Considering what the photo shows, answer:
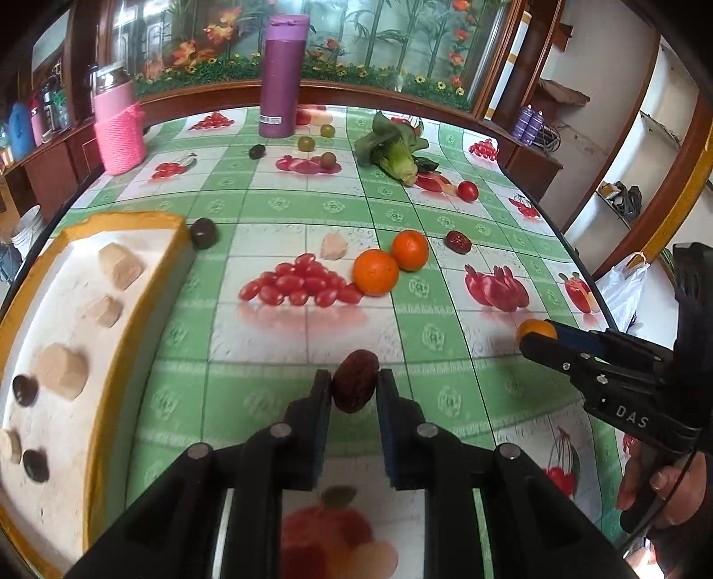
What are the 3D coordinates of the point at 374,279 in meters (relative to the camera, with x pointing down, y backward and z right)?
(-0.021, -0.201, 0.016)

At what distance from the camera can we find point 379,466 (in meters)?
0.14

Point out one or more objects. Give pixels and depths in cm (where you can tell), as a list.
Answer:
- wrinkled dark red date (354, 389): 11.3 cm
- bok choy (396, 152): 32.0 cm
- pink-sleeved jar (118, 129)
- cherry tomato (467, 190): 34.0 cm
- purple flask (283, 76): 28.8 cm
- dark round fruit (204, 233): 20.4 cm

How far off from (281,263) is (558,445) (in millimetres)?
285

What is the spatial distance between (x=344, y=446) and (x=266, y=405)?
0.05 metres

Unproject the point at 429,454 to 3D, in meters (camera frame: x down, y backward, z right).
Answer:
(0.042, -0.067, 0.022)

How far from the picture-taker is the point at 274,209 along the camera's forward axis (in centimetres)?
25.8

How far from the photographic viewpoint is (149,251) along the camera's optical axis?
0.20 meters

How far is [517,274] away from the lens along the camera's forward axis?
10.94 inches

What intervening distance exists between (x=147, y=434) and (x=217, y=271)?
0.14 m

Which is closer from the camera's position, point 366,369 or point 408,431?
point 408,431

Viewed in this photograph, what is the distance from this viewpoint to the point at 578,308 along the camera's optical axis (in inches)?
10.77

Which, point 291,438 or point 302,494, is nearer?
point 291,438

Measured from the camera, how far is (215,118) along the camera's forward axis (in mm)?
392

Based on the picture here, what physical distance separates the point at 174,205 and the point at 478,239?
355mm

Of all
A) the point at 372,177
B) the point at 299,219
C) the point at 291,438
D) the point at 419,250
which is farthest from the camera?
the point at 372,177

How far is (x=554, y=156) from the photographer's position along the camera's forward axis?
3.643ft

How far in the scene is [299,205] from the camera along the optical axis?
26.7 cm
